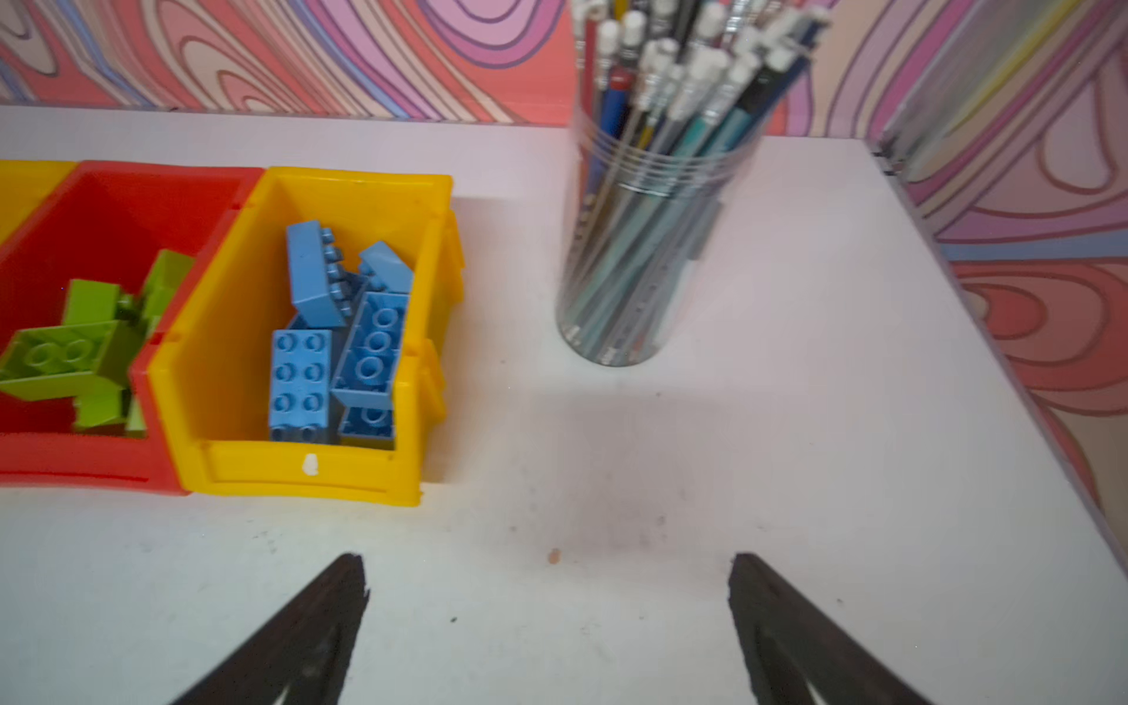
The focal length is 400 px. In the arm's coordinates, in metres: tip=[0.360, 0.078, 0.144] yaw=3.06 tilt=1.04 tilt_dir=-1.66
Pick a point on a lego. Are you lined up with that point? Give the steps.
Lego: at (366, 365)
Spot straight below the gripper: (538, 602)
Offset right in the image ~ -0.098 m
Offset up in the image ~ 0.107 m
Image right, in the arm's axes = (cos(yaw), sin(yaw)) = (cos(3.06), sin(3.06)) = (-0.997, 0.082)
Image up, in the arm's axes = (-sin(yaw), cos(yaw)) = (-0.082, -0.997)
Move = offset right * image right + offset up * image up = -0.098 * (-0.997, 0.082) + 0.107 * (-0.082, -0.997) = (0.089, -0.115) m
Goal = tip + move = (0.360, 0.078) + (0.089, -0.115) = (0.449, -0.037) m
Distance to move = sqrt(0.089**2 + (-0.115)**2) = 0.145 m
Lined up (within 0.02 m)? 0.145 >= 0.02, so no
